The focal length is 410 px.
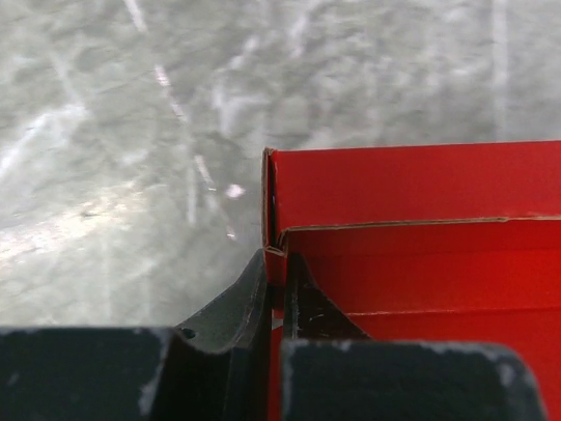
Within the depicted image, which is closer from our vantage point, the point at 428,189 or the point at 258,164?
the point at 428,189

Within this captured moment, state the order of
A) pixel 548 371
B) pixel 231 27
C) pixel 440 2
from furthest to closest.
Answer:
pixel 440 2
pixel 231 27
pixel 548 371

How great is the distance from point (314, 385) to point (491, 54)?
8.91 inches

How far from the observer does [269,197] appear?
3.68 inches

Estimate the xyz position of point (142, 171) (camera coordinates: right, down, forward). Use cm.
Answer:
(-5.6, -1.6, 16.9)

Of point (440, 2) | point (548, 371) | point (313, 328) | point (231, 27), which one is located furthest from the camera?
point (440, 2)

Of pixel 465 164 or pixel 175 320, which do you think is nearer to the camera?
pixel 465 164

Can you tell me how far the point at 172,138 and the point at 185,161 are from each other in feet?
0.04

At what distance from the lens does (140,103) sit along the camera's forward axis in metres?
0.17

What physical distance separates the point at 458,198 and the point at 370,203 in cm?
2.0

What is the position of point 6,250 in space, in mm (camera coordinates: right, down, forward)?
(-104, 15, 158)

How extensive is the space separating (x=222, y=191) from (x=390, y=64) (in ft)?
0.33

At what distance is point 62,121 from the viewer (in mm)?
163

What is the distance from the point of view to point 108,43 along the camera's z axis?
0.549 ft

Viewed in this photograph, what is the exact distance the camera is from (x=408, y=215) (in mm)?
86

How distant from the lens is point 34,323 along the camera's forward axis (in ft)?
0.52

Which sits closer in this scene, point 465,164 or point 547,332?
point 465,164

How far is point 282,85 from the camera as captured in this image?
0.18 meters

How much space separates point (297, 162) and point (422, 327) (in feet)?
0.32

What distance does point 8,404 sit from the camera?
1.23 inches

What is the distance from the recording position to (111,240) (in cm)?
16.6

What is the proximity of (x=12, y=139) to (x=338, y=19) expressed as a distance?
0.483 feet

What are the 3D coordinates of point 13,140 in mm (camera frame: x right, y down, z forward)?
(-102, -27, 160)
